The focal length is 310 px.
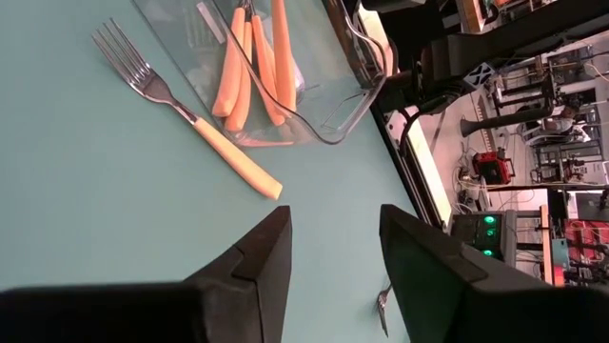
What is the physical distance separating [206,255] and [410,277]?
0.23 metres

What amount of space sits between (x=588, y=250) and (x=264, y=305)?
147.58 inches

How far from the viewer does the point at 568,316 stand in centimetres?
3.8

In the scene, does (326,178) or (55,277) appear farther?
(326,178)

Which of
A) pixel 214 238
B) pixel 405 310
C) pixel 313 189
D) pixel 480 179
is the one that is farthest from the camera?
pixel 480 179

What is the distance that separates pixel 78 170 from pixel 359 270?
1.188ft

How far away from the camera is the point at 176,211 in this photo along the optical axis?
0.835 feet

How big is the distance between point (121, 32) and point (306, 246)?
0.28 m

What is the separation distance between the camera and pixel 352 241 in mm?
443

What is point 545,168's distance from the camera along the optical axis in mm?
3484

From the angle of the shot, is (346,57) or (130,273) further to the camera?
(346,57)

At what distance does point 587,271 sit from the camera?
2737 millimetres

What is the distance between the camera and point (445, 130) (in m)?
3.39

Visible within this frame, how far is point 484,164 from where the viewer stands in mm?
3685

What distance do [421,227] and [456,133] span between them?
4000mm

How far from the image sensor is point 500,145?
12.424 ft

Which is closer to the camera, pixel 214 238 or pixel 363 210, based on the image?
pixel 214 238

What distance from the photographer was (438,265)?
68 millimetres

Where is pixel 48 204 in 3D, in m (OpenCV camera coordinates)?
(-0.162, 0.020, 0.193)

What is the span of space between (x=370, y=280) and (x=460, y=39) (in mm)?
360

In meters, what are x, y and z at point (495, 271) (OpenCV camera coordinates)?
(0.039, 0.020, 0.063)

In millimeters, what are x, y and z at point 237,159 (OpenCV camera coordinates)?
(-64, -12, 292)

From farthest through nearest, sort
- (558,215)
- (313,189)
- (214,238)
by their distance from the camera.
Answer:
1. (558,215)
2. (313,189)
3. (214,238)
